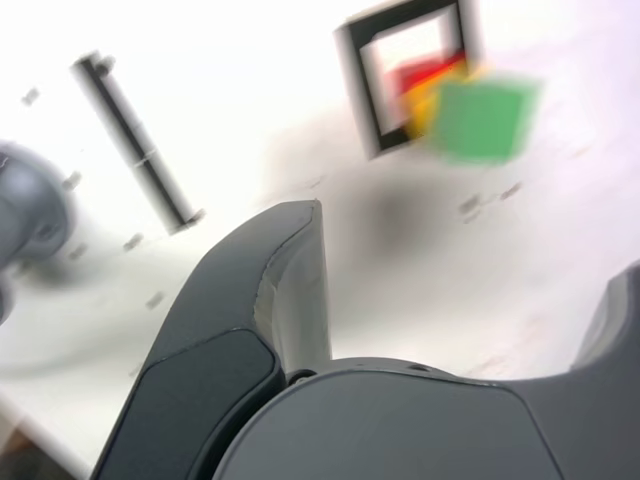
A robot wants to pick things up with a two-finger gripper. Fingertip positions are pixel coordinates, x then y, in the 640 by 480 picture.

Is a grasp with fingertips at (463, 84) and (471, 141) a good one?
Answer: No

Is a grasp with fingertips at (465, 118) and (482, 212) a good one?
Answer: No

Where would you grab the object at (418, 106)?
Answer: [[458, 56], [475, 165]]

